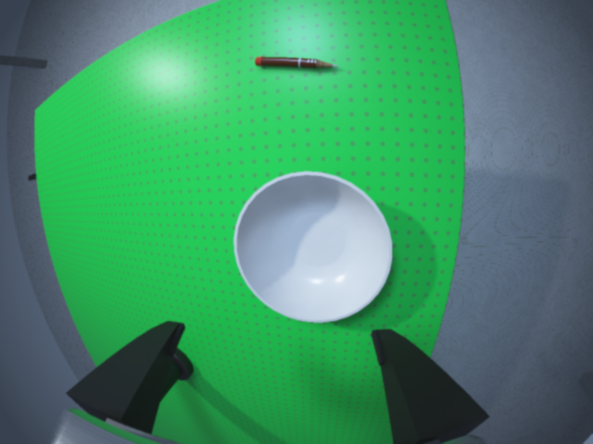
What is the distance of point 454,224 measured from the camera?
24.8cm

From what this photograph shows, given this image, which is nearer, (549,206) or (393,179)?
(393,179)

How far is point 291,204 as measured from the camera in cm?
27.6

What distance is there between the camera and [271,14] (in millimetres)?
233

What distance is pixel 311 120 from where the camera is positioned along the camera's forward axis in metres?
0.258

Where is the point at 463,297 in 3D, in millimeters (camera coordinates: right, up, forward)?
(781, -353, 974)

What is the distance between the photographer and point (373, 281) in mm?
246

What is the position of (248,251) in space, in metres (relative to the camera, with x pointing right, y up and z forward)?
(-0.052, -0.032, 0.275)

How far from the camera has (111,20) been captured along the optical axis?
1021 mm

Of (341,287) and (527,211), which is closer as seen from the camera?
(341,287)

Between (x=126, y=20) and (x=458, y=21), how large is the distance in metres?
1.863

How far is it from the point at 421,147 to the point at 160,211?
349 mm

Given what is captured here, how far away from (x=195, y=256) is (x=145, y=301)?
6.83 inches

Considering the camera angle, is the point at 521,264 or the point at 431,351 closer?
the point at 431,351

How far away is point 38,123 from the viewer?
38.9 centimetres

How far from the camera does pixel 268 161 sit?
28.0 centimetres

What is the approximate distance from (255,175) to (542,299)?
155.4 centimetres

